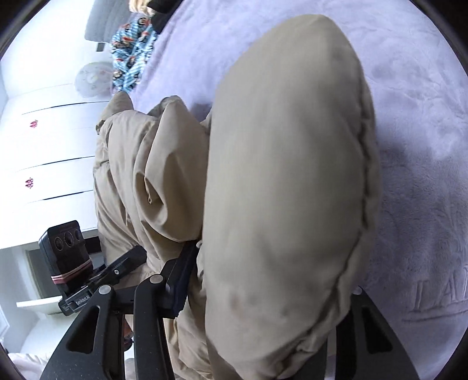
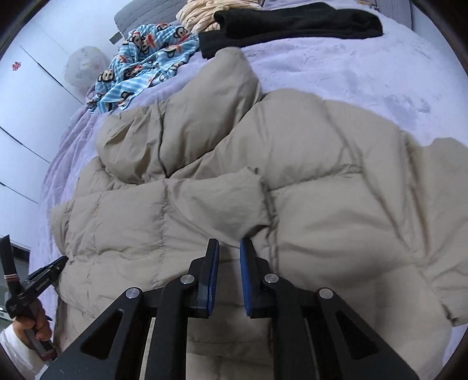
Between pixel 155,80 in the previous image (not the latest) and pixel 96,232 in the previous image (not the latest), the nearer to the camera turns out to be pixel 155,80 in the previous image (not the latest).
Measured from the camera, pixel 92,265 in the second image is 6 in away.
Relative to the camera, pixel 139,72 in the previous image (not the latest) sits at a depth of 19 in.
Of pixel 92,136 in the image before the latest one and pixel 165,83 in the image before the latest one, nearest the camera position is pixel 165,83 in the image before the latest one.
